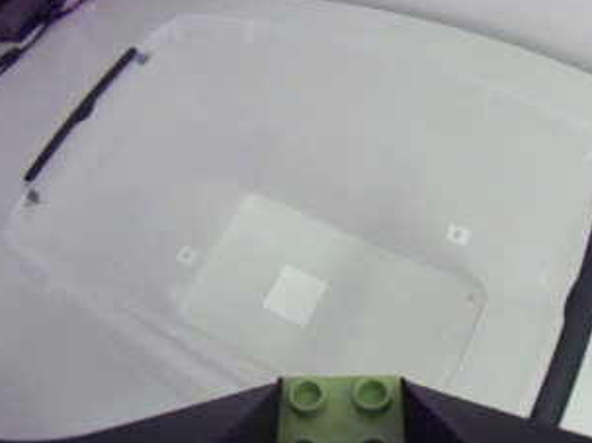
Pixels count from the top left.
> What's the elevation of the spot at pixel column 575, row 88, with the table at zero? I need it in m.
0.000 m
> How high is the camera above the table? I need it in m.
0.328 m
